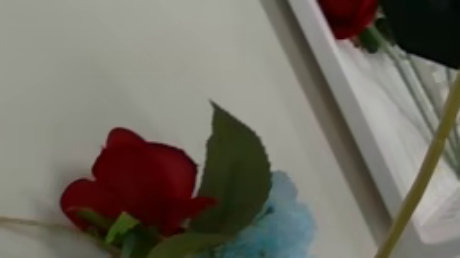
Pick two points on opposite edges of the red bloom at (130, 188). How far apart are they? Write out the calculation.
Physical size ≈ 6.5 cm
Edge pixels: (96, 161), (180, 229)
Size in the image = √((180 - 96)² + (229 - 161)²) = 108 px
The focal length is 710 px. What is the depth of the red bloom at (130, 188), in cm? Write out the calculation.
Distance = focal length · physical size / size in the image = 710 · 6.5 / 108 = 42.7 cm
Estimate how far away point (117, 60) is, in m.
0.518
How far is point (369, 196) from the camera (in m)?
0.718
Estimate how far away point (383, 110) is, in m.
0.777
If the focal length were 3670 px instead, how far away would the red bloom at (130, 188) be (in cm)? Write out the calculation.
Distance = focal length · physical size / size in the image = 3670 · 6.5 / 108 = 220.9 cm
